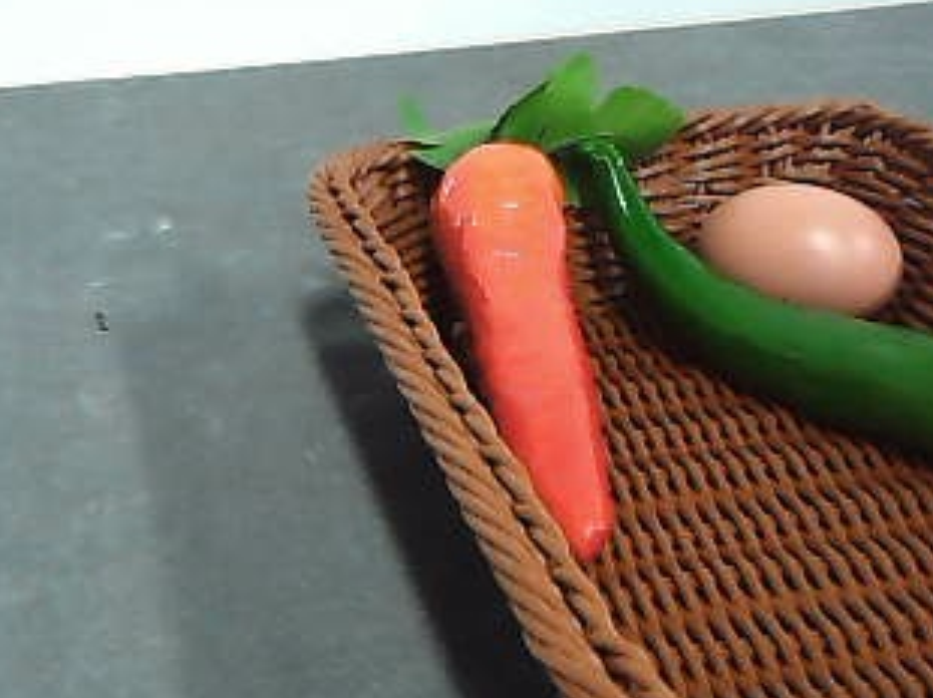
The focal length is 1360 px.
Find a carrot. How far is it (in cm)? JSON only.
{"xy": [525, 332], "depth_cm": 36.2}
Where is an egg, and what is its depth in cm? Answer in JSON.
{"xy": [802, 245], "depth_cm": 40.3}
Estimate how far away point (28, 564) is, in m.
0.36
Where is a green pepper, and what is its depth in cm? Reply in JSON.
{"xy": [826, 356], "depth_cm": 36.9}
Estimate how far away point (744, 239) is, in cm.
41.4
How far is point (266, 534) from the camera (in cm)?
37.1
